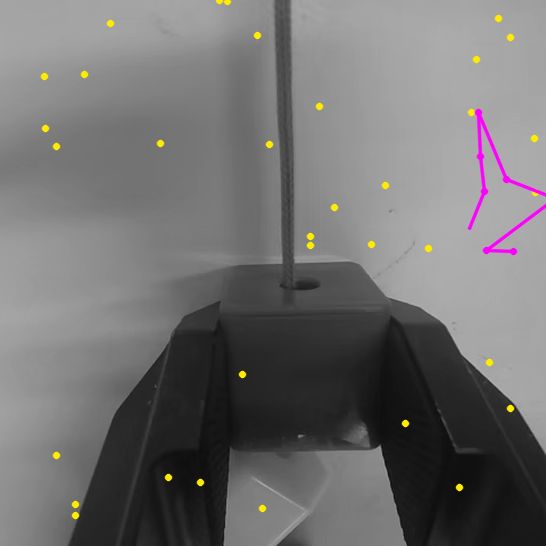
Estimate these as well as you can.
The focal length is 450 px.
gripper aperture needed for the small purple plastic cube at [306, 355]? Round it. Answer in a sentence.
My estimate is 1in.
